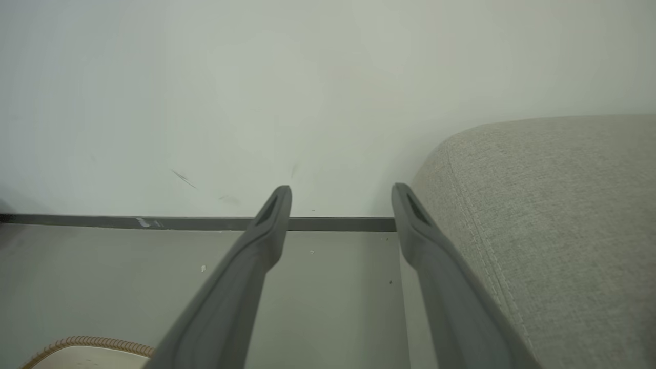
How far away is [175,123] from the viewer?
44.9 centimetres

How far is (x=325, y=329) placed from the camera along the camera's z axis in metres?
0.442

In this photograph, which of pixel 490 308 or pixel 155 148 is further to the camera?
pixel 155 148

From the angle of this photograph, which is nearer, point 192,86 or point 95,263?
point 192,86

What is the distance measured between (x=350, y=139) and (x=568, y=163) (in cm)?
28.9

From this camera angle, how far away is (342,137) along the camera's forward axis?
0.430 m

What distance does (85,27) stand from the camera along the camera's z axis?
0.351m

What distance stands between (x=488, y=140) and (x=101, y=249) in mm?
863

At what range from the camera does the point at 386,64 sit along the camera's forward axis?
1.129 ft

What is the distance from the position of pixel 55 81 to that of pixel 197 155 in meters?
0.263

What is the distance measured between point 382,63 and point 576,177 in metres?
0.253

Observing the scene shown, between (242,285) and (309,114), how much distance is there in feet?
1.206

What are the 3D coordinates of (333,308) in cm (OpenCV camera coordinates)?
(0.9, 23.1, 46.9)

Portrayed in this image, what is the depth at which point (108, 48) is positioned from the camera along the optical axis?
0.369 m

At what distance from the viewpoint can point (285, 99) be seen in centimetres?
39.6

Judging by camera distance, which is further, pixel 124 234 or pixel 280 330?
pixel 124 234

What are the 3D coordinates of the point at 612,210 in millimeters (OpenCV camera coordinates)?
(175, 17, 149)

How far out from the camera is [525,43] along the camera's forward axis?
305 millimetres

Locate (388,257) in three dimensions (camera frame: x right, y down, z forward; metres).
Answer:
(0.126, 0.156, 0.537)

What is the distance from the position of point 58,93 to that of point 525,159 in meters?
0.697

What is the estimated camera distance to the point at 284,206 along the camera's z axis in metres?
0.097

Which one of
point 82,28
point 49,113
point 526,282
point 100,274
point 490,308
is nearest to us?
point 490,308

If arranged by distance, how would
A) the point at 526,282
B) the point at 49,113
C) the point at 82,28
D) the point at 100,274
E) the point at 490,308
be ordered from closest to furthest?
the point at 490,308 < the point at 526,282 < the point at 82,28 < the point at 49,113 < the point at 100,274
